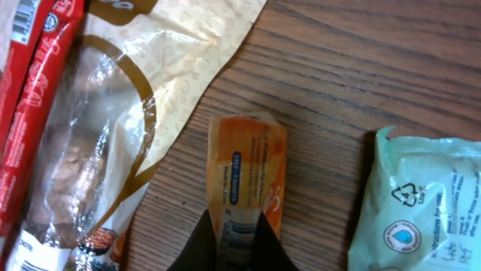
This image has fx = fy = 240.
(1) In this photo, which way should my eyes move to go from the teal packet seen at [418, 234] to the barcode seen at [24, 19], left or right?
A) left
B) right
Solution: A
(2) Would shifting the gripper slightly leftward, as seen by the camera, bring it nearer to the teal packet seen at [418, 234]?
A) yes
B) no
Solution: B
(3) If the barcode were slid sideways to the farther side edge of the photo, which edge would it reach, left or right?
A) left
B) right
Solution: B
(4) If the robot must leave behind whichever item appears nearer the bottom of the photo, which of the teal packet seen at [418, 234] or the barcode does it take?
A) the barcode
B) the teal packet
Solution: A
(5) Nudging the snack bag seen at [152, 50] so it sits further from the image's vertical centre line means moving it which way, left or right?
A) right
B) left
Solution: B
